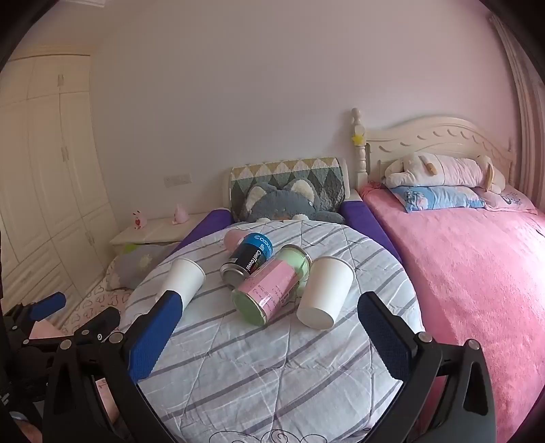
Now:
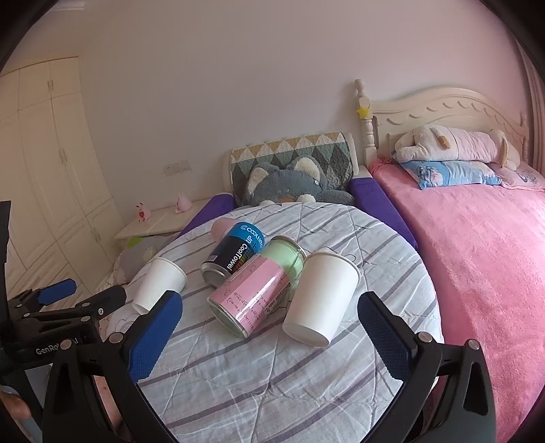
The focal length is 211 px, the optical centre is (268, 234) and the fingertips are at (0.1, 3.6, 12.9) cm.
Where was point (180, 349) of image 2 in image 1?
[203, 337]
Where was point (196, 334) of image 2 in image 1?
[217, 324]
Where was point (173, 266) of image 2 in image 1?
[195, 266]
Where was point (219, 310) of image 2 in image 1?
[244, 300]
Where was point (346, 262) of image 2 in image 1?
[345, 264]
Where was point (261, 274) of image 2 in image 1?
[278, 272]
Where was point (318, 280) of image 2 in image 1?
[325, 276]
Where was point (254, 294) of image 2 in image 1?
[273, 287]
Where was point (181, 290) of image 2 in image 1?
[198, 289]
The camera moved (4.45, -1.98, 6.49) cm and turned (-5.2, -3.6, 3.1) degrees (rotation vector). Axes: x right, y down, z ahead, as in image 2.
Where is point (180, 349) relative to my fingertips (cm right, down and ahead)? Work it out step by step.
In image 1: (203, 337)
Lens distortion: too large to triangulate
Depth by eye ≈ 22.9 cm
Right of the camera ≈ -11.5 cm
Down from the camera ≈ 15.1 cm
From the fingertips = (right, down, depth) − fingertips = (-11.5, 15.1, 22.9) − (0.1, 3.6, 12.9) = (-11.6, 11.5, 10.0) cm
Between the fingers? no
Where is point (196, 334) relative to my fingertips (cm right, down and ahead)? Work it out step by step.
In image 1: (217, 324)
Lens distortion: too large to triangulate
Depth by eye ≈ 24.9 cm
Right of the camera ≈ -9.7 cm
Down from the camera ≈ 13.5 cm
From the fingertips = (right, down, depth) − fingertips = (-9.7, 13.5, 24.9) − (0.1, 3.6, 12.9) = (-9.8, 9.9, 12.0) cm
Between the fingers? no
